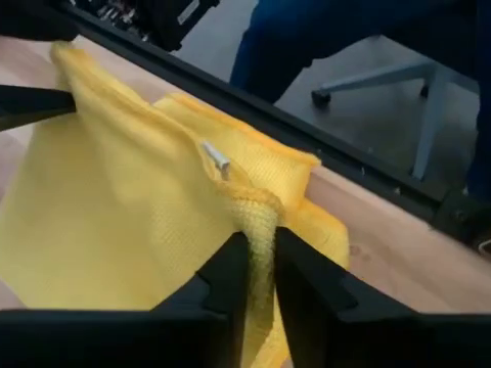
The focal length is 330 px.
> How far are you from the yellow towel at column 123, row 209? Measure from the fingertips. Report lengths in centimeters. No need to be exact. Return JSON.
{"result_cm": 7}
